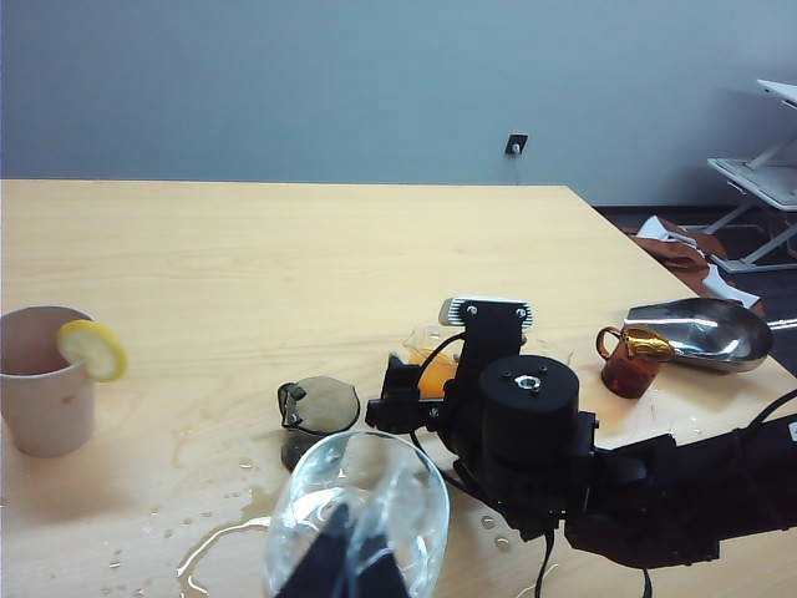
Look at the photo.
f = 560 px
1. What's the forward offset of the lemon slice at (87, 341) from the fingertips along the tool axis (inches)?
9.7 inches
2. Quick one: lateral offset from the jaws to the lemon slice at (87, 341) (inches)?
left: 8.0 inches
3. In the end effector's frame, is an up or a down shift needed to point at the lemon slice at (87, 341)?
down
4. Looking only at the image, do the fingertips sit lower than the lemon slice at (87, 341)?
yes
